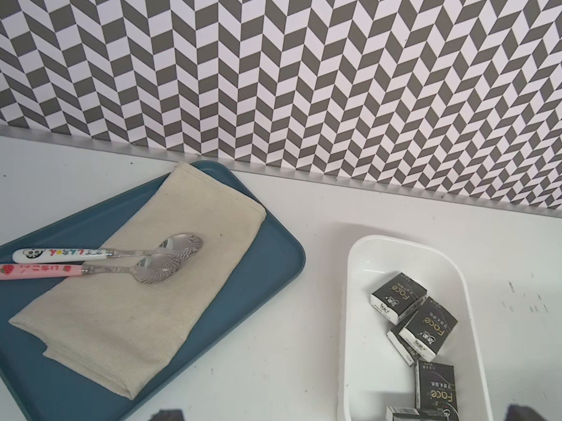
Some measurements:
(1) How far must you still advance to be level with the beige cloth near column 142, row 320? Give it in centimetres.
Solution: 21.6
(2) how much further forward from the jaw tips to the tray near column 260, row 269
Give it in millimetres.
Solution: 307
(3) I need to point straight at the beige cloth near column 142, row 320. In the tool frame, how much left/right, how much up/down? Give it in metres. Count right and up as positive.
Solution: -0.190, -0.173
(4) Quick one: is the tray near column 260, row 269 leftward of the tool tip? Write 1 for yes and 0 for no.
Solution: 1
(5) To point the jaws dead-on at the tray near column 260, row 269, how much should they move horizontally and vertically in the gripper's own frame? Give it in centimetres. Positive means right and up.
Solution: -7.3, -17.4
